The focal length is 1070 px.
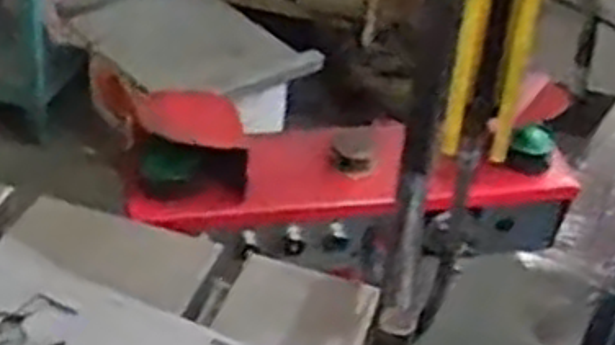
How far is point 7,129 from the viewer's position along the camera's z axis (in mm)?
2757

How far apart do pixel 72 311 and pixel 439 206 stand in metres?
0.710

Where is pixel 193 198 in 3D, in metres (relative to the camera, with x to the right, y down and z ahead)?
(-0.135, 0.031, 1.281)

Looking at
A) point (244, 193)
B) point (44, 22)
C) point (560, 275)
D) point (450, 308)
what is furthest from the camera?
point (44, 22)

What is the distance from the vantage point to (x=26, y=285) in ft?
2.302

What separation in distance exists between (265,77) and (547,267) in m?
1.103

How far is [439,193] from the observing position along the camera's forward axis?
130.0 centimetres

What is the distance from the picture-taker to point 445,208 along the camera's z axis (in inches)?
51.97

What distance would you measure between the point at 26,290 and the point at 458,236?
78.9cm

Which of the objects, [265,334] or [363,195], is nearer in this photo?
[265,334]

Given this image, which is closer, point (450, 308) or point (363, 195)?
point (363, 195)

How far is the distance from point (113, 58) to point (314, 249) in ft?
4.485

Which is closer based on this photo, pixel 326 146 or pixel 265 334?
pixel 265 334

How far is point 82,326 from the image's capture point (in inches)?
26.58

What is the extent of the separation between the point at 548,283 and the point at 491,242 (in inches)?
11.49

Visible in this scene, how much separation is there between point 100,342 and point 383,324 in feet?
0.738

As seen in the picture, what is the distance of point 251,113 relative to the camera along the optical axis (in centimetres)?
260.8

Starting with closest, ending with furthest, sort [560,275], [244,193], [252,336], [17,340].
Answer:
1. [17,340]
2. [252,336]
3. [244,193]
4. [560,275]

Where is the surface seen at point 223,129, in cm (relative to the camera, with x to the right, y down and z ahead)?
(-10.0, -5.0, 128.2)

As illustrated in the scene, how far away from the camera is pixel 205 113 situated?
1296mm

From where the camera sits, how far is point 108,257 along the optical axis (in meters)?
0.869

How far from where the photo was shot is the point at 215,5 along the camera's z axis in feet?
8.777

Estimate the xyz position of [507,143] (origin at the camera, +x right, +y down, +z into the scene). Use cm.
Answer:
(26.4, -3.9, 141.1)
